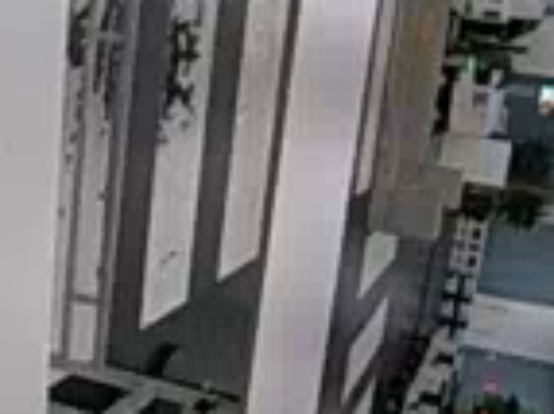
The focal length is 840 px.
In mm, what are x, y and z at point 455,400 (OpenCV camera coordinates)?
(2544, 2832, 12465)

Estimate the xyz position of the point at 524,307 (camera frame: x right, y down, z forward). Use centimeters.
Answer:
(330.9, 138.1, 1177.9)

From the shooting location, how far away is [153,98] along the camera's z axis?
2.58 metres

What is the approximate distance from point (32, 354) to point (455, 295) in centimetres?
1163.9

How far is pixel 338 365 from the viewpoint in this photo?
21.201 feet

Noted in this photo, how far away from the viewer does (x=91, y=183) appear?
7.369 ft

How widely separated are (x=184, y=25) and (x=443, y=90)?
260.22 inches

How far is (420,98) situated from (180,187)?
436.0cm

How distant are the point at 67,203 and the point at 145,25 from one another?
609mm

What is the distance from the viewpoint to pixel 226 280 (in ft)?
11.65

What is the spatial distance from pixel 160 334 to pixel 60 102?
2355mm

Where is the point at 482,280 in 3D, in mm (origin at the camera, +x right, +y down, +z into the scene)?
(2775, 1028, 11923)

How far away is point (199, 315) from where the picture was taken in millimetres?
3295

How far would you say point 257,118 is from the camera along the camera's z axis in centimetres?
362.2

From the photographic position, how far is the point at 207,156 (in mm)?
3112

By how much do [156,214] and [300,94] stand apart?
148.0 cm

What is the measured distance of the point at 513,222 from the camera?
11716 mm

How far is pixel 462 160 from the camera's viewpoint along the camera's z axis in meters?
10.11
